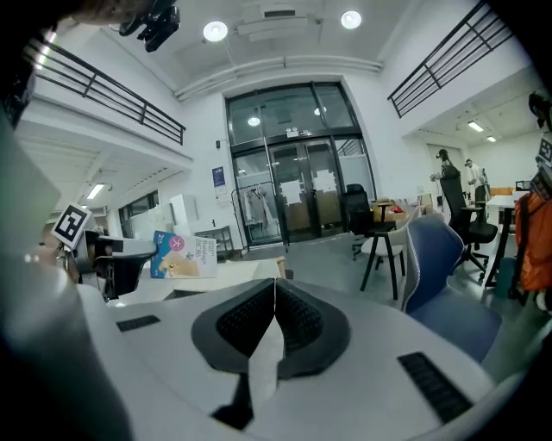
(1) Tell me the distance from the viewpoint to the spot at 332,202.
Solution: Depth: 2.91m.
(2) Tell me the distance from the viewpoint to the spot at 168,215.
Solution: Depth: 2.50m.
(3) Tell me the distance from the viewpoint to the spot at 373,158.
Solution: Depth: 2.52m.
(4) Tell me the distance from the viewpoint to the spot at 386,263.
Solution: Depth: 1.33m.
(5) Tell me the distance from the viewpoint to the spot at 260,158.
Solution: Depth: 2.94m.
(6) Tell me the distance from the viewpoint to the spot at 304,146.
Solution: Depth: 2.82m.
